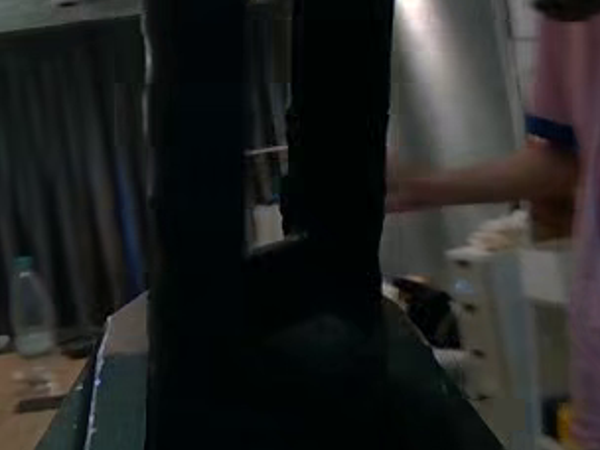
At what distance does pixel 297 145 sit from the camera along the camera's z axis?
7.7 centimetres

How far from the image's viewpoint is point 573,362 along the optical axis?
2.925 feet

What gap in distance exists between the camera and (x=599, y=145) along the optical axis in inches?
32.64

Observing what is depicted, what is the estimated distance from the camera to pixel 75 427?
0.245 ft

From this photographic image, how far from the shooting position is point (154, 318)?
0.072 m

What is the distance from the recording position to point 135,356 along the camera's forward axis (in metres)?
0.079

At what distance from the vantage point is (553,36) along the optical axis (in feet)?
3.201

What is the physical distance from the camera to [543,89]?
1024 millimetres

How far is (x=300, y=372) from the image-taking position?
7.6 cm
